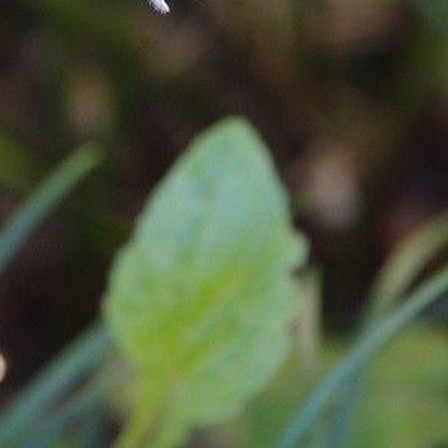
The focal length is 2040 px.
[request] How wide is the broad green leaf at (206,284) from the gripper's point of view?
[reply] 2.7 cm
